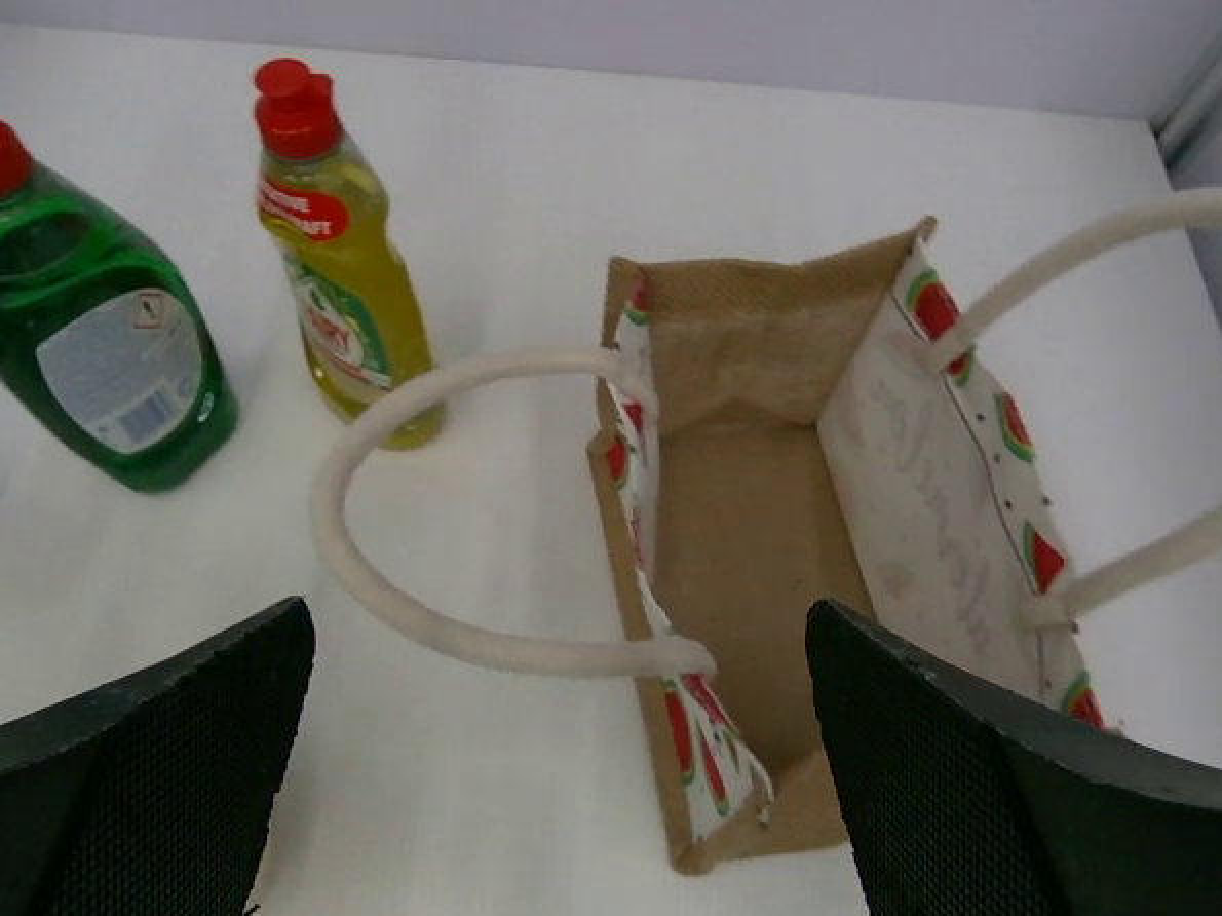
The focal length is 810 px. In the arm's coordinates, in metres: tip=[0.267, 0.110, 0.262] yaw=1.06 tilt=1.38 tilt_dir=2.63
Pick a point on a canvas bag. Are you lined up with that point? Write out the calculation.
Canvas bag: at (754, 391)
Spot straight below the gripper: (553, 809)
Offset right in the picture ~ 0.097 m
Offset up in the picture ~ 0.187 m
Picture right, in the arm's axes = (cos(yaw), sin(yaw)) = (cos(1.06), sin(1.06)) = (0.489, 0.872)
Picture up, in the arm's axes = (-sin(yaw), cos(yaw)) = (-0.872, 0.489)
Move = offset right * picture right + offset up * picture up = 0.097 * (0.489, 0.872) + 0.187 * (-0.872, 0.489) = (-0.116, 0.176) m
Goal = tip + move = (0.267, 0.110) + (-0.116, 0.176) = (0.151, 0.286) m
Length of the move = sqrt((-0.116)**2 + 0.176**2) = 0.211 m
Lined up (within 0.02 m)? 0.211 >= 0.02, so no
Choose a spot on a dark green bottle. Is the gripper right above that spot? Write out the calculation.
Dark green bottle: at (89, 319)
Spot straight below the gripper: (553, 809)
Offset right in the picture ~ -0.198 m
Offset up in the picture ~ 0.175 m
Picture right, in the arm's axes = (cos(yaw), sin(yaw)) = (cos(1.06), sin(1.06)) = (0.489, 0.872)
Picture up, in the arm's axes = (-sin(yaw), cos(yaw)) = (-0.872, 0.489)
Move = offset right * picture right + offset up * picture up = -0.198 * (0.489, 0.872) + 0.175 * (-0.872, 0.489) = (-0.249, -0.087) m
Goal = tip + move = (0.267, 0.110) + (-0.249, -0.087) = (0.018, 0.023) m
Length of the move = sqrt((-0.249)**2 + (-0.087)**2) = 0.264 m
Lined up (within 0.02 m)? 0.264 >= 0.02, so no
